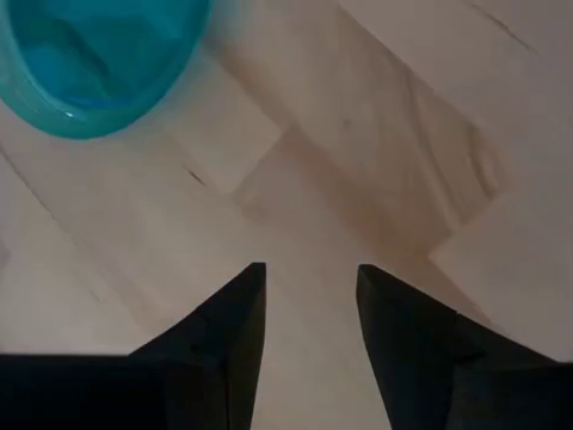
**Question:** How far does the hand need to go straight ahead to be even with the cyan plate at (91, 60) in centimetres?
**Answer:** around 11.1 centimetres

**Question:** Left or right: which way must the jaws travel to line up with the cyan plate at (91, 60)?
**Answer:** left

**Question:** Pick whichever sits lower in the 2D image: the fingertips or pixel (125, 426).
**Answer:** pixel (125, 426)

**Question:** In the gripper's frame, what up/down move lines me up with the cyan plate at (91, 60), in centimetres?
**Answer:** 6.4 centimetres up

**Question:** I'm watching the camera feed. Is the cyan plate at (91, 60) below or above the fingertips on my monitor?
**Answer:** above

